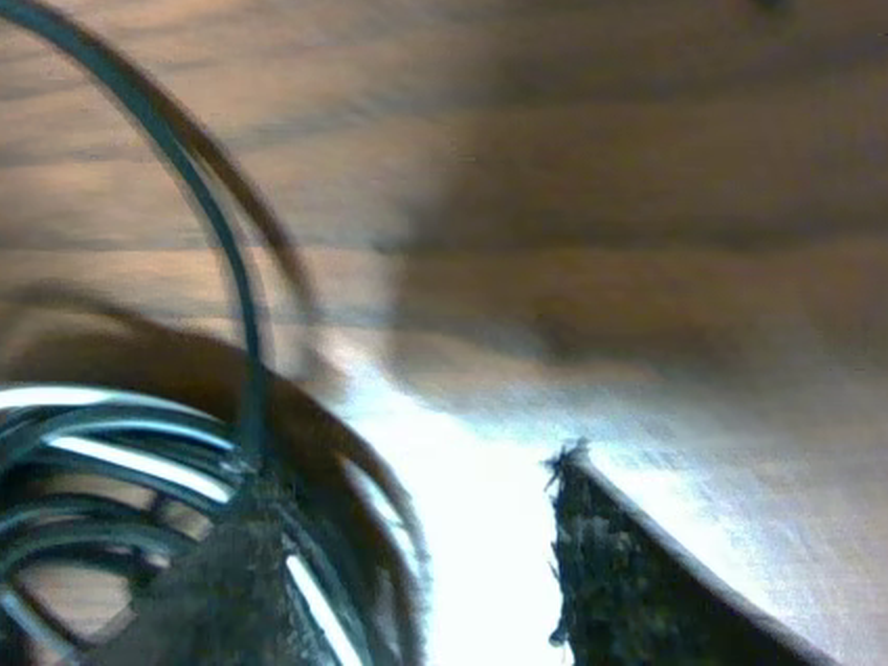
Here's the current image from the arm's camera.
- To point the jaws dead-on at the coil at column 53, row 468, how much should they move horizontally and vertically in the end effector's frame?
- left by 7.6 cm, down by 2.6 cm
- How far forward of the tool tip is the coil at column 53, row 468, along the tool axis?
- approximately 4.5 cm
